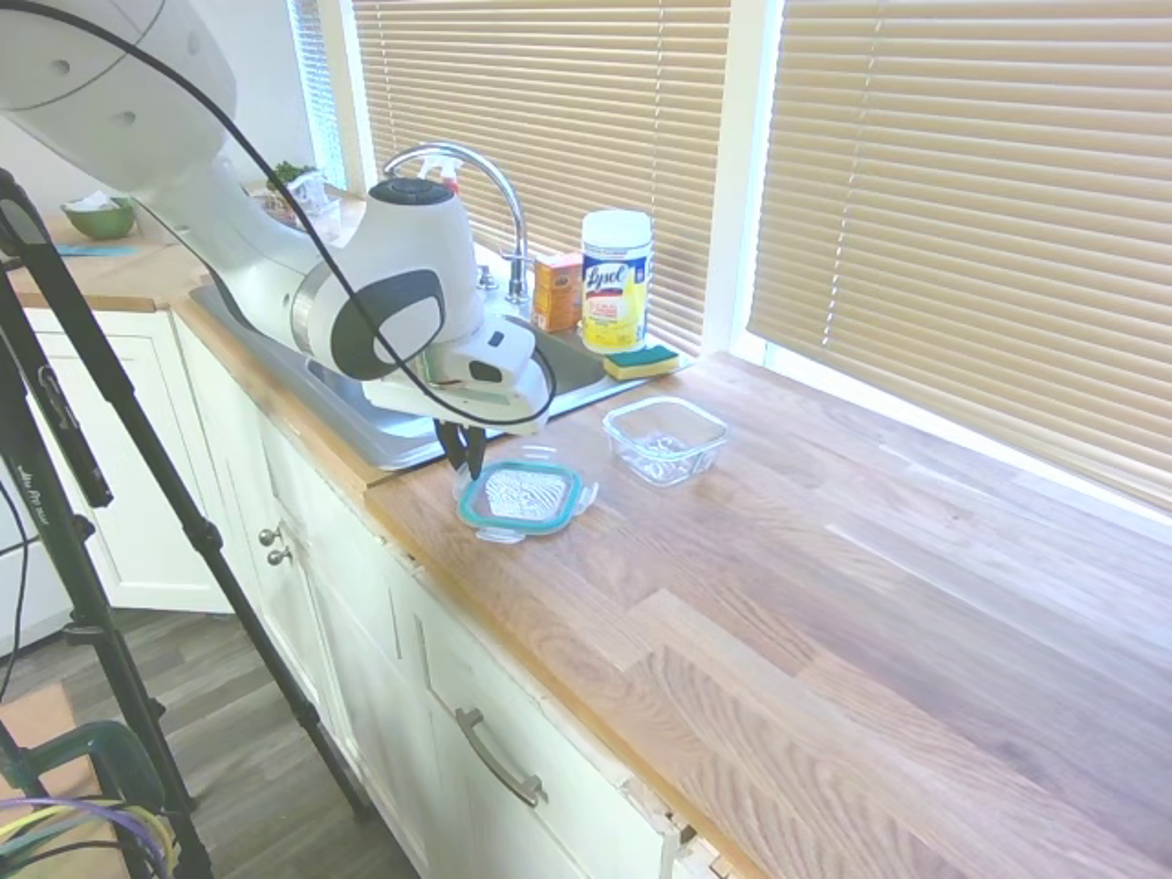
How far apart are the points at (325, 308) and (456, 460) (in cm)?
29.6
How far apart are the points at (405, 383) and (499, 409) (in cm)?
10.4
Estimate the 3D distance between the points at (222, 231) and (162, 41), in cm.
21.1
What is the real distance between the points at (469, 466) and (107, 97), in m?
0.51
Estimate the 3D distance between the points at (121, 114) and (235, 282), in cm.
23.5
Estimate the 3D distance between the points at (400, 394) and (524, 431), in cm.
13.8
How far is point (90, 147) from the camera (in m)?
0.37
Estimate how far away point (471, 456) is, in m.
0.80
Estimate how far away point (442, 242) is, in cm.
59.5
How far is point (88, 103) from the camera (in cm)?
35.2
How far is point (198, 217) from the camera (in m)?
0.53
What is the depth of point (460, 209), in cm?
60.6
